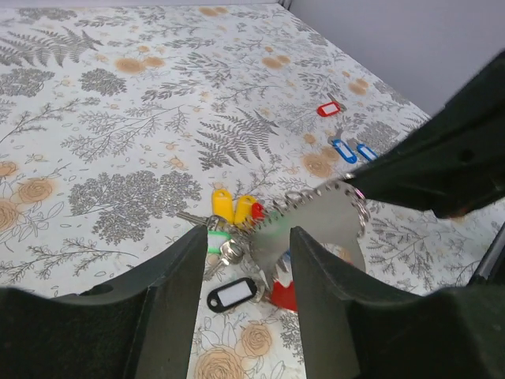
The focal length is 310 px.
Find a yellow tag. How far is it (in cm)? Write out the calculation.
Pixel: (222, 197)
Opposite edges: (212, 206), (232, 206)
Span in the image = 232 − 212 = 20 px
Real span ≈ 2.2 cm
Distance from the camera = focal length × real span / span in the image = 310 × 2.2 / 20 = 34.1 cm
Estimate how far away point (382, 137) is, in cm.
53.0
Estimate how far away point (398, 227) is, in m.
0.40
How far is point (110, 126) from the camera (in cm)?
36.7
